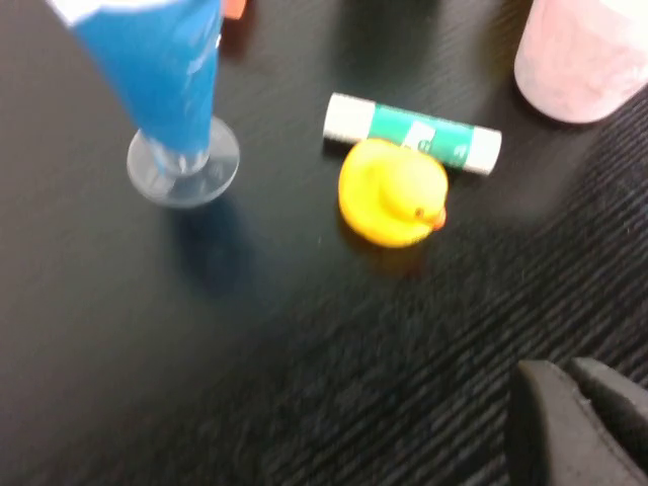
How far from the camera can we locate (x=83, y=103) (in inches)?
12.22

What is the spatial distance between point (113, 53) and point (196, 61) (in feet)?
0.092

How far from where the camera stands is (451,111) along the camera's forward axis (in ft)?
1.071

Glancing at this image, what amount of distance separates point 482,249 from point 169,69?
16.3 centimetres

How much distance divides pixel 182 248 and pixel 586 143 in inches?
8.38

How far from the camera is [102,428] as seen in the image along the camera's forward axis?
24.2 centimetres

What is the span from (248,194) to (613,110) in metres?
0.193

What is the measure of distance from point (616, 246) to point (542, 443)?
235mm

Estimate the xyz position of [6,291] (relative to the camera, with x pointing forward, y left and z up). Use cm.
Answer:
(26.5, 13.6, -1.8)

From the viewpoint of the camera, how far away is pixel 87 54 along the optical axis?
1.065 ft

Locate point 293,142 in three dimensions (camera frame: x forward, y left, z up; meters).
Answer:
(0.310, 0.017, 0.054)

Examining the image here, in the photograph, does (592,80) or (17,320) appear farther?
(592,80)

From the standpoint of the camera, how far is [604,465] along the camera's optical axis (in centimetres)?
8.0

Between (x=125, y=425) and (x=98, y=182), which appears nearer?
(x=125, y=425)

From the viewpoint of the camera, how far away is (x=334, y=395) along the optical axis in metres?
0.255

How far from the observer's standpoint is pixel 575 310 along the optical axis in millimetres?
281

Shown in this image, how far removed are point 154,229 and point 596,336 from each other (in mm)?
205

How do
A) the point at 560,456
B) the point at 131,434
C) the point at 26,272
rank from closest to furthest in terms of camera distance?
the point at 560,456
the point at 131,434
the point at 26,272

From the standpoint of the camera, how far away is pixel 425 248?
0.289 m

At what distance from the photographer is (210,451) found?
0.793 feet

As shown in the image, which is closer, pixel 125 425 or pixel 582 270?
pixel 125 425

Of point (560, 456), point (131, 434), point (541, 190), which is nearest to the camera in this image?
point (560, 456)

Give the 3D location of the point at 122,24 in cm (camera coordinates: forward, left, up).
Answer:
(18.2, 6.0, 6.6)
